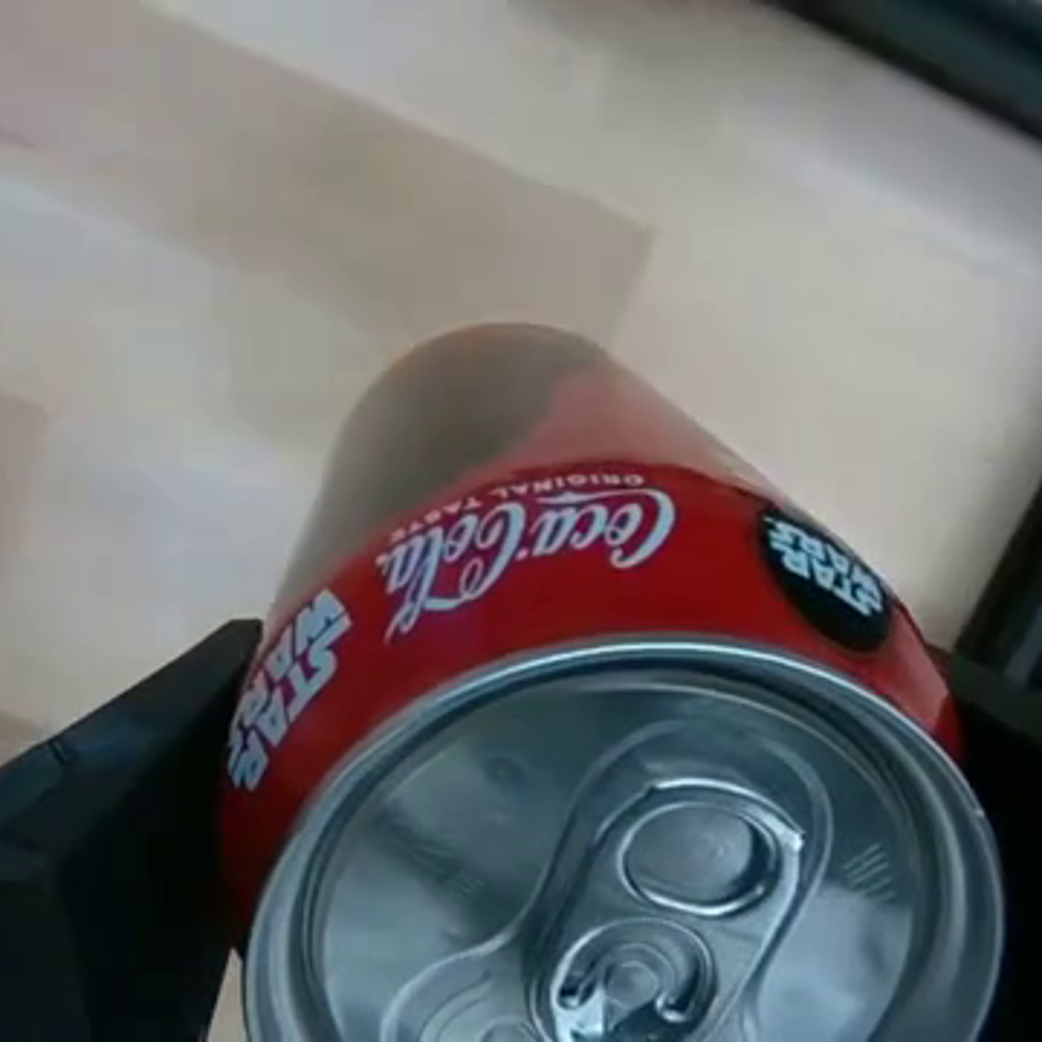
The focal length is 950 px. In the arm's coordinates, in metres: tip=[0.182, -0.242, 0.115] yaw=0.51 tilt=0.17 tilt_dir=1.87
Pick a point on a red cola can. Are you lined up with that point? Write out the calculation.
Red cola can: pixel (600, 814)
Spot straight below the gripper: (592, 676)
Offset right in the picture: about -0.005 m
Offset up in the picture: about 0.005 m (measured parallel to the ground, though from here the point appears below the landing spot)
Picture right, in the arm's axes = (cos(yaw), sin(yaw)) = (cos(0.51), sin(0.51)) = (0.873, 0.488)
Picture up, in the arm's axes = (-sin(yaw), cos(yaw)) = (-0.488, 0.873)
Move = offset right * picture right + offset up * picture up = -0.005 * (0.873, 0.488) + 0.005 * (-0.488, 0.873) = (-0.007, 0.002) m
New position = tip + move = (0.182, -0.242) + (-0.007, 0.002) = (0.175, -0.240) m
Length of the move = sqrt((-0.007)^2 + 0.002^2) = 0.007 m
Lined up (within 0.02 m)? 0.007 < 0.02, so yes
